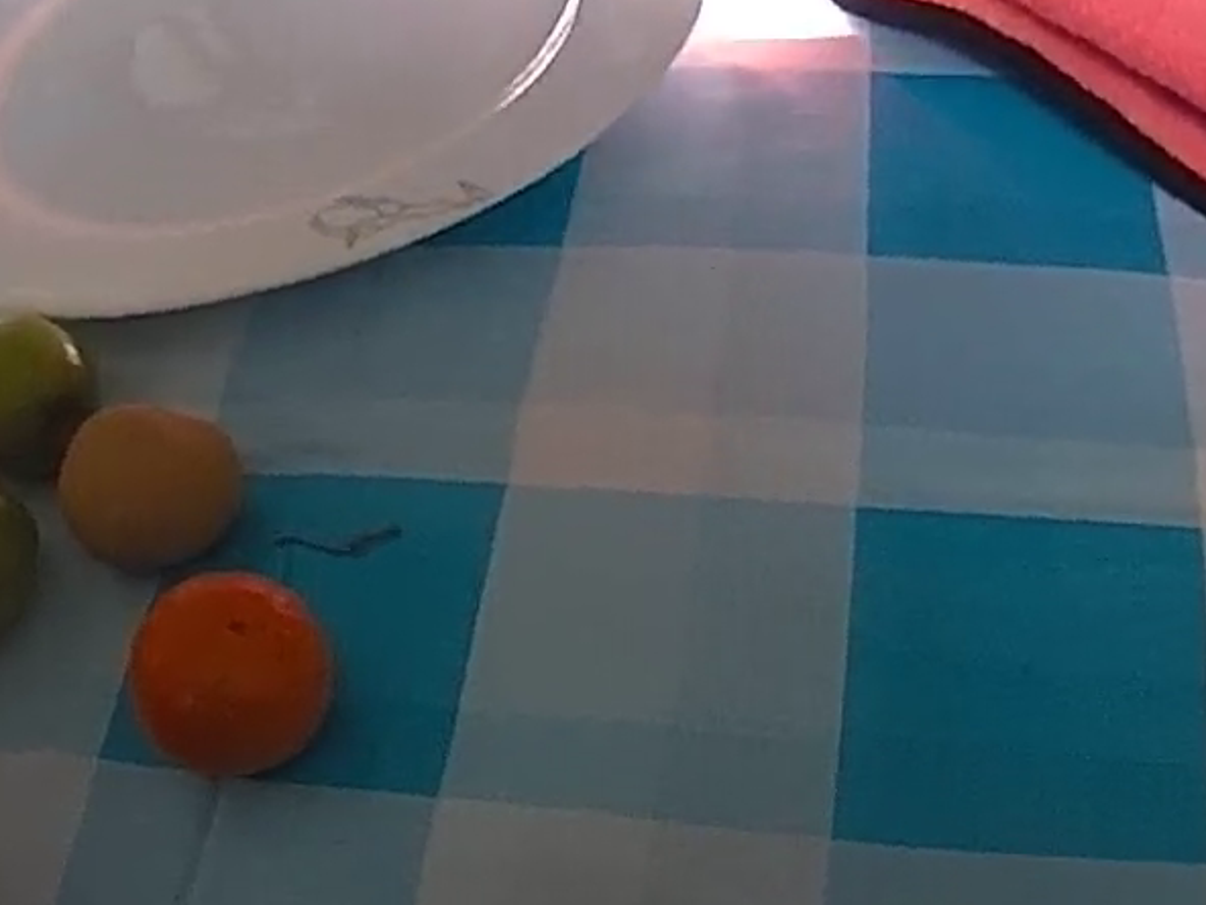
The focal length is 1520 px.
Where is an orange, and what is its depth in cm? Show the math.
Position in the image: (227, 659)
Edge pixels: (127, 674), (333, 674)
Size in pixels = 333 - 127 = 206 px
Actual size ≈ 3.1 cm
Depth = focal length · actual size / size in pixels = 1520 · 3.1 / 206 = 22.9 cm
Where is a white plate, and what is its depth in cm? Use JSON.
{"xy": [237, 70], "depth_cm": 33.3}
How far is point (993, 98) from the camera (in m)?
0.287
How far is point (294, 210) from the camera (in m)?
0.289
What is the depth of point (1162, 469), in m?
0.232
